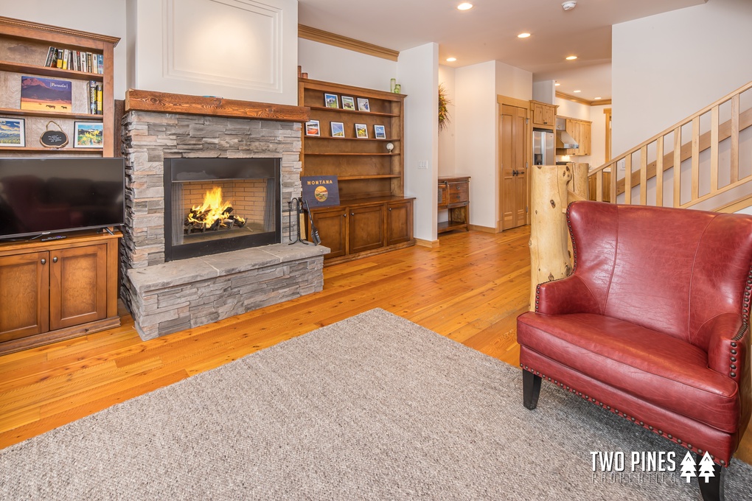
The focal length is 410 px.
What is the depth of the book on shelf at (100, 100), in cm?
327.1
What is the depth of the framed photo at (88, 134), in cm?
330.3
